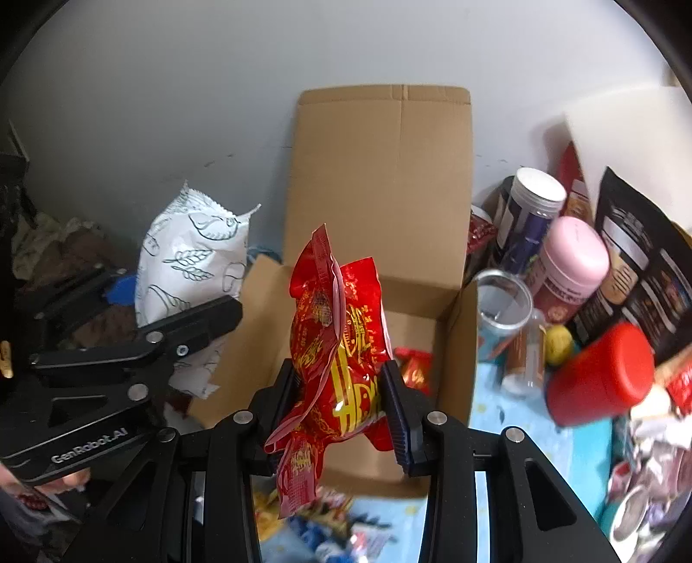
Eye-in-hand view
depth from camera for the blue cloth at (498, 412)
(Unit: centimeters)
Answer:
about 27.8 cm
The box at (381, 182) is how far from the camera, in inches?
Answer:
about 11.2 in
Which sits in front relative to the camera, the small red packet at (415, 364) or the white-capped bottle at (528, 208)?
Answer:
the white-capped bottle
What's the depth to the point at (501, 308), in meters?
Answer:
about 0.304 m
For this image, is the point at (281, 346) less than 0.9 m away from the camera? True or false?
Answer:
true
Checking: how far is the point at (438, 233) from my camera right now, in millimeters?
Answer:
about 278 mm
